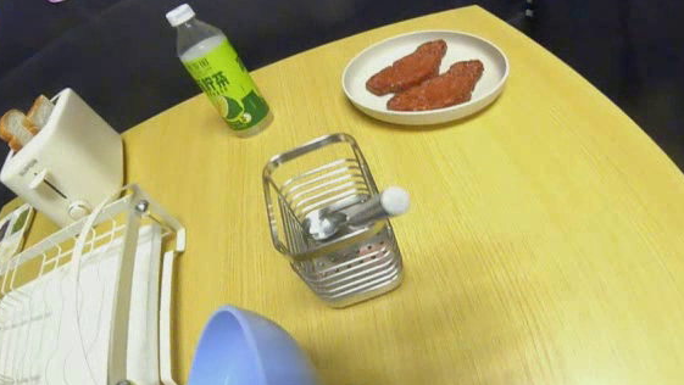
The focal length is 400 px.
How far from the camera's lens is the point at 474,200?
0.34 metres

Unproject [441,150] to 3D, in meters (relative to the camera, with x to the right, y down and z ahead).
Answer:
(0.100, -0.050, 0.392)

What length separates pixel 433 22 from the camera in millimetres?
607

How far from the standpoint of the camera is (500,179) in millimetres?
345

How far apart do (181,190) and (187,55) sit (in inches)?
7.72

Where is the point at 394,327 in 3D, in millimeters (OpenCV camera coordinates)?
(40, 113, 277)

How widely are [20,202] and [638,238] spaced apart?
97.4cm

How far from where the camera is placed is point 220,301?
343mm

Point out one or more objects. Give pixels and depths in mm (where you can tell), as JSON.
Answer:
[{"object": "white toaster", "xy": [61, 155], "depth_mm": 417}, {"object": "white rack", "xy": [65, 319], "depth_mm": 371}, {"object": "wire basket", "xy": [340, 247]}, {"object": "bench", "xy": [573, 295], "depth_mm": 247}, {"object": "green bottle", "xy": [221, 71], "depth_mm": 426}, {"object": "white dish", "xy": [480, 54], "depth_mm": 465}]

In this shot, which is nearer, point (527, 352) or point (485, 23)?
point (527, 352)

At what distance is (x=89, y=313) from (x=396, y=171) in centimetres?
38.3

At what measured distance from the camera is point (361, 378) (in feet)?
0.83

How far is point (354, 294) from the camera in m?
0.29

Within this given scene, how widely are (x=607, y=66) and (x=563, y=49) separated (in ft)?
0.40

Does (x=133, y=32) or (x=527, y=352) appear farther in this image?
(x=133, y=32)

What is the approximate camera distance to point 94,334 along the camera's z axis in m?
0.34

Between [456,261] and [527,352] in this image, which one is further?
[456,261]

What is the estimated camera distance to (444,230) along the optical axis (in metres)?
0.33
